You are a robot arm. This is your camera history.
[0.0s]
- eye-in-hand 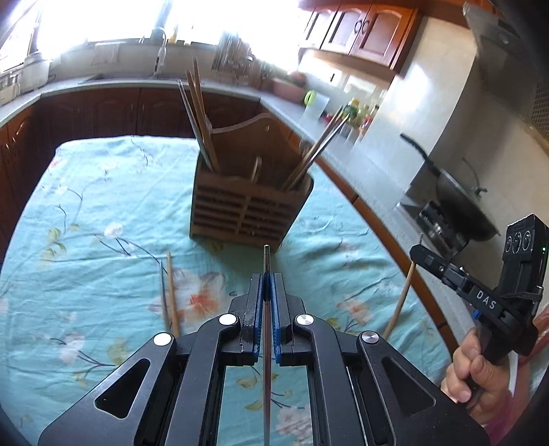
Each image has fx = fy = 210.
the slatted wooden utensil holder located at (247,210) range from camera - 274 millimetres
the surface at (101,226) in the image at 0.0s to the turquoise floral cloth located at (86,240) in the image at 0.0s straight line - 35 millimetres
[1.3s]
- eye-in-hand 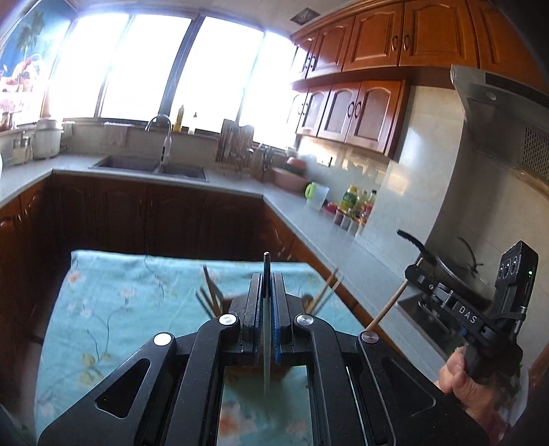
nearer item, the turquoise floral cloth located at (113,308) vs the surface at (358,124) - The turquoise floral cloth located at (113,308)
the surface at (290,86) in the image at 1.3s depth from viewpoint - 1542 millimetres
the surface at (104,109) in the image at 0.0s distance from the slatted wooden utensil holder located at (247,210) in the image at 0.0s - 1171 millimetres
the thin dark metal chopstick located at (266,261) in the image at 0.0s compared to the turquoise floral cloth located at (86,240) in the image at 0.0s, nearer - The thin dark metal chopstick
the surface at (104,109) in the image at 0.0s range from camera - 783 millimetres
